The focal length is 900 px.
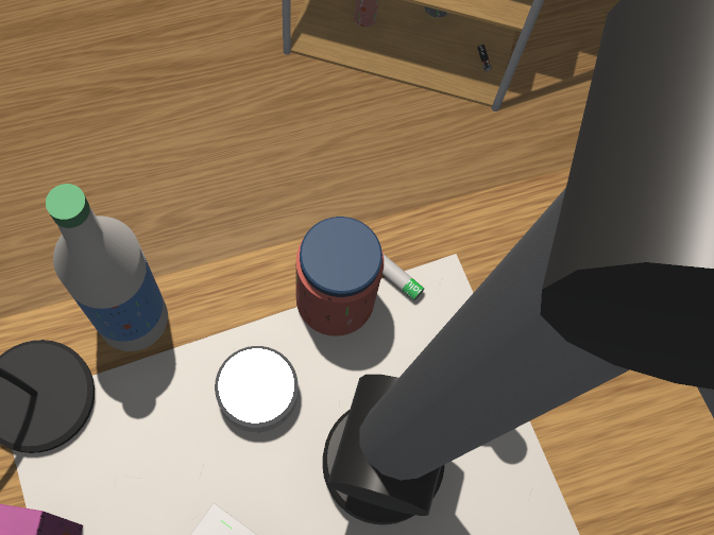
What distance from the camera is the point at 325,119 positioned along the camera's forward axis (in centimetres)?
210.4

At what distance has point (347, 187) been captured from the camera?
2.047 m

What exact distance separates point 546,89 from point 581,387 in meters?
1.870

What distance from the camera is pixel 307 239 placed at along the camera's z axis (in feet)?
2.809

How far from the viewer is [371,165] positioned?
81.49 inches

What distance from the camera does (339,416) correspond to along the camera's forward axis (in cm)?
94.1

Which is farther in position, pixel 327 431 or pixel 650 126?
pixel 327 431

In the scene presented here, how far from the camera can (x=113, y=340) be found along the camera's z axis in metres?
0.914

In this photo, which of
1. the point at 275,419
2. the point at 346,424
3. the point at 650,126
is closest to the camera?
the point at 650,126

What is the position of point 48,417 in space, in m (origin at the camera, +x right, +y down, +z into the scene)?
(-0.313, 0.152, 0.903)

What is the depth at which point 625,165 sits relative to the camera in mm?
247

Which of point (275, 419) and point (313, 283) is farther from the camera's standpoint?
point (275, 419)

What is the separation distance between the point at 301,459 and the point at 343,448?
0.480 ft

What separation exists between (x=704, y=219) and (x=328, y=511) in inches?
29.01

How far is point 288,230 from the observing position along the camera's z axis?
2000mm

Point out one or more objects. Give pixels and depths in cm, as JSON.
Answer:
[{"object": "can", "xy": [256, 389], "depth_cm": 91.0}, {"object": "jar", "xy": [338, 275], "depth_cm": 84.6}, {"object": "battery", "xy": [402, 279], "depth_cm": 97.9}, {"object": "bottle", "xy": [105, 272], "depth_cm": 76.1}]

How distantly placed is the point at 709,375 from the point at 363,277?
0.571 metres

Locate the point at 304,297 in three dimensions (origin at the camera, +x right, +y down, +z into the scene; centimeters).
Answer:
(-5.2, 3.0, 89.6)
